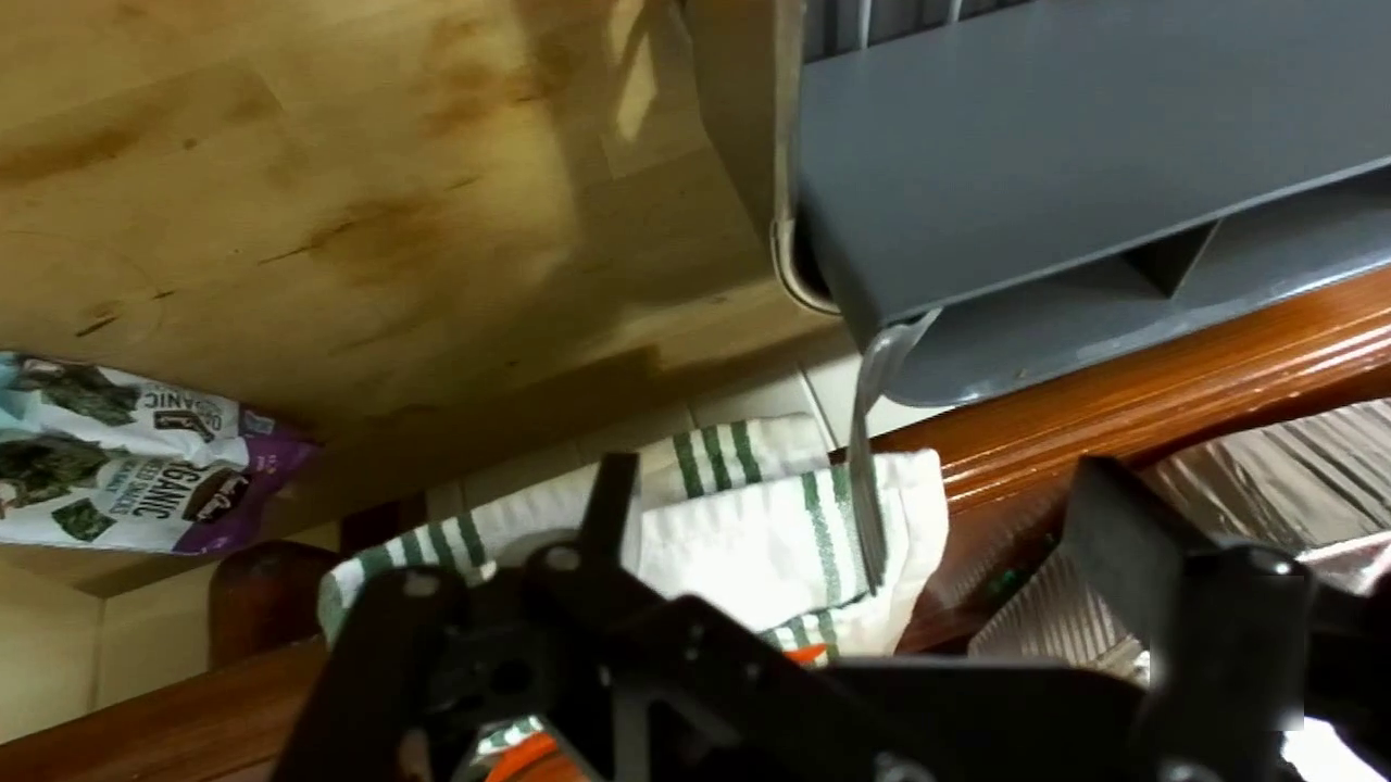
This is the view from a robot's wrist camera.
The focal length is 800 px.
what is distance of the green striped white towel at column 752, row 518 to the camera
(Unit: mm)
The green striped white towel at column 752, row 518 lies at roughly 291 mm from the camera.
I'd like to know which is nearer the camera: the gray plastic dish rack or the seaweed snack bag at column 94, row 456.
In the comparison between the gray plastic dish rack and the seaweed snack bag at column 94, row 456, the closer to the camera is the gray plastic dish rack.
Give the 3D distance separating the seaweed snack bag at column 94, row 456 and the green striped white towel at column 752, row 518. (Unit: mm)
In the real scene, the seaweed snack bag at column 94, row 456 and the green striped white towel at column 752, row 518 are separated by 259 mm, point to point.
